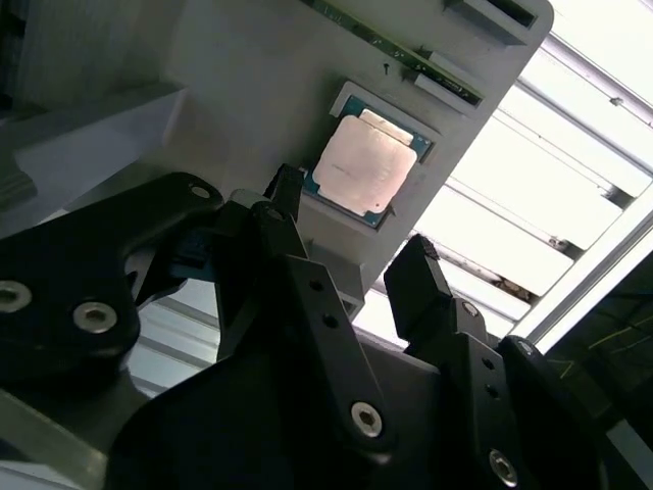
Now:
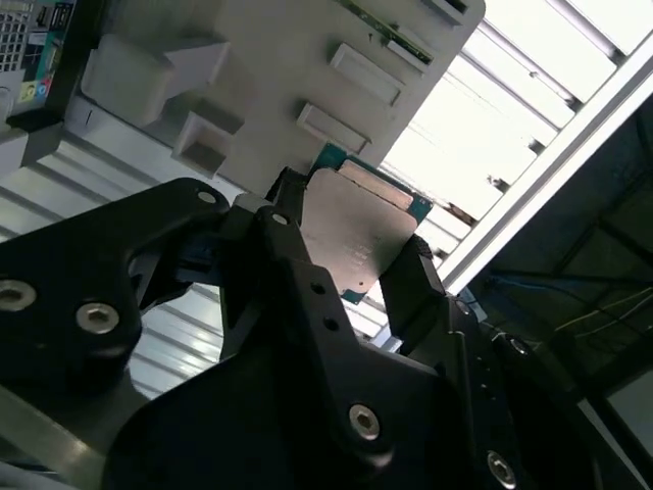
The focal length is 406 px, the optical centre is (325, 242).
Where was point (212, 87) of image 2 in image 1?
[169, 151]
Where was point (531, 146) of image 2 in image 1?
[610, 196]
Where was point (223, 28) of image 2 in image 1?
[177, 70]
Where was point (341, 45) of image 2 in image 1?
[345, 84]
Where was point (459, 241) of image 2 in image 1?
[515, 323]
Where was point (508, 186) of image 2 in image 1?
[581, 251]
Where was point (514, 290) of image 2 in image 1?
hidden
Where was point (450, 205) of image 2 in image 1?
[500, 278]
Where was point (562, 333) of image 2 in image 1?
[595, 351]
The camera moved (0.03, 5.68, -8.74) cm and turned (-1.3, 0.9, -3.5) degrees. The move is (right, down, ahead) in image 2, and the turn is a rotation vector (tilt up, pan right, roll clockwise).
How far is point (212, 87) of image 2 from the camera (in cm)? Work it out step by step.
In image 1: (169, 151)
Lens distortion: small
With the camera's turn undone = (169, 151) rotated by (1.3, -0.9, 3.5) degrees = (167, 131)
Disparity in x = 167 - 212 = -45 px
Pixels from centre = 167 - 325 = -158 px
Depth = (focal length × move right - pixels from centre × move ahead) / disparity = (406 × 0.03 - (-158) × (-8.74)) / (-45) = (12.18 - 1380.92) / (-45) = -1368.74 / (-45) = 30.4 cm
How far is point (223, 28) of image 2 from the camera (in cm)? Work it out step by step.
In image 1: (177, 70)
Lens distortion: small
With the camera's turn undone = (177, 70) rotated by (1.3, -0.9, 3.5) degrees = (179, 49)
Disparity in x = 179 - 223 = -44 px
Pixels from centre = 179 - 325 = -146 px
Depth = (focal length × move right - pixels from centre × move ahead) / disparity = (406 × 0.03 - (-146) × (-8.74)) / (-44) = (12.18 - 1276.04) / (-44) = -1263.86 / (-44) = 28.7 cm
